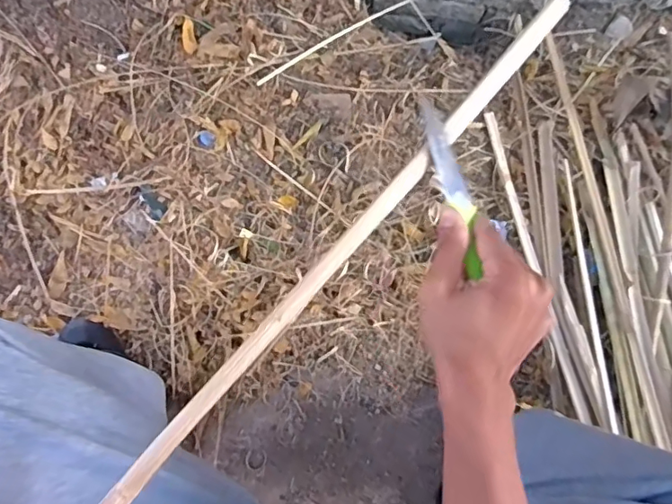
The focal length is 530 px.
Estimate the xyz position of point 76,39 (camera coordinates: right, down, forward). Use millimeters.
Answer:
(-416, -340, 853)

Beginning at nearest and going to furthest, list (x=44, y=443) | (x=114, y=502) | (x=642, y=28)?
(x=114, y=502) → (x=44, y=443) → (x=642, y=28)

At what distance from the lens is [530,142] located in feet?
2.91

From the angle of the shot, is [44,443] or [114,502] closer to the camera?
[114,502]

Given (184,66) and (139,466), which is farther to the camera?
(184,66)

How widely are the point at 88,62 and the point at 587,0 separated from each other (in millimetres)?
844

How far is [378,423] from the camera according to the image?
2.649 ft

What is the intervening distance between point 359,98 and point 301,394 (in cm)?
48.8

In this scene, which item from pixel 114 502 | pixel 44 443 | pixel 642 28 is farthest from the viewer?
pixel 642 28

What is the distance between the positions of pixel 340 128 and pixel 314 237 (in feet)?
0.60

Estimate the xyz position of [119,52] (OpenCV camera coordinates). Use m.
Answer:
(-0.352, -0.323, 0.866)

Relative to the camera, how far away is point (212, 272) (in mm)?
839

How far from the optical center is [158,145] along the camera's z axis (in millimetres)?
853

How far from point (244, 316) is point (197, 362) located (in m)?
0.10

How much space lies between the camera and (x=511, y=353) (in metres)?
0.36

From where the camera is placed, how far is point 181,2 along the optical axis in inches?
34.73

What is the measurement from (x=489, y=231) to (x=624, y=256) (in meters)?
0.56

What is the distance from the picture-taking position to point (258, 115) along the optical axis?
34.56 inches

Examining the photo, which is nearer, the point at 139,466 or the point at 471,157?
the point at 139,466

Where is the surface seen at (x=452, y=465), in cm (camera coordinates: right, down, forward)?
(7.9, 14.6, 36.2)

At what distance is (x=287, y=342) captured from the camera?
82.2 centimetres

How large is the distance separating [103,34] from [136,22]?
0.06 m

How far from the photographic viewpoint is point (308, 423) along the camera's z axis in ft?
2.64
